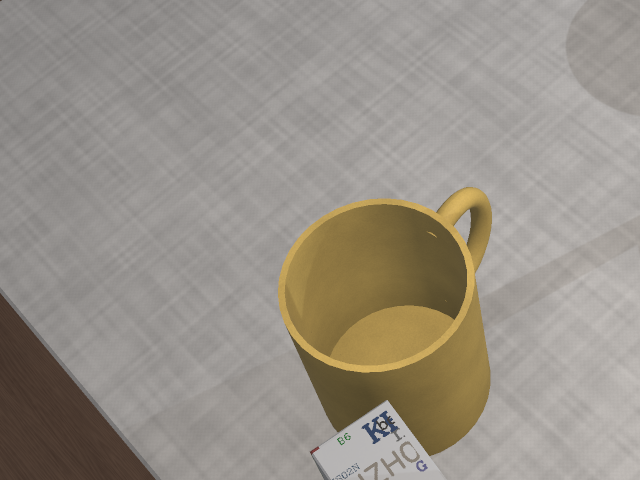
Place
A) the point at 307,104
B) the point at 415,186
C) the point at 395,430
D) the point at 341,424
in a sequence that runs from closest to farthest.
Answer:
the point at 395,430 < the point at 341,424 < the point at 415,186 < the point at 307,104

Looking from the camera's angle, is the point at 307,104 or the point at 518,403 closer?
the point at 518,403

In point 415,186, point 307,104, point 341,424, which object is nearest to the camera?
point 341,424

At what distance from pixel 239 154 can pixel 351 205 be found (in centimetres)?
16.5

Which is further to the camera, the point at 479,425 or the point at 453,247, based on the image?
the point at 479,425

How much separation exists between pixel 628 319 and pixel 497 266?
70mm

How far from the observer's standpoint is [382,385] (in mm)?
504

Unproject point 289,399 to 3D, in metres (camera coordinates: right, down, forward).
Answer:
(-0.015, 0.079, 0.603)

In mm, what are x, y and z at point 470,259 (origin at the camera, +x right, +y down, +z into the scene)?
(63, 8, 512)

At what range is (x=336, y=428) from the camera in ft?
1.913

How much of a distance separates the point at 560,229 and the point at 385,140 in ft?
0.365

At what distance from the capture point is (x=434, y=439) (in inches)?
22.05

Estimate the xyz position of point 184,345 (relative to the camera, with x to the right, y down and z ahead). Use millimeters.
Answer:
(-70, 54, 630)

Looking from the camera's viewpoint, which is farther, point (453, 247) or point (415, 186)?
point (415, 186)

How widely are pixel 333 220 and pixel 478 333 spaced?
8.0cm

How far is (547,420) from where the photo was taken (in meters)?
0.573

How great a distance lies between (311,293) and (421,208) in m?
0.069

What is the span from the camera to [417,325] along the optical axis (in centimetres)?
60.6

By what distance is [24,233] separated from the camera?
0.687 meters

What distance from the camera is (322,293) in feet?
1.873

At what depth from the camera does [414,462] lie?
47.6cm

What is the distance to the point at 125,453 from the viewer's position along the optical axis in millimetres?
1632

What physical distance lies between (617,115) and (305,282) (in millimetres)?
213
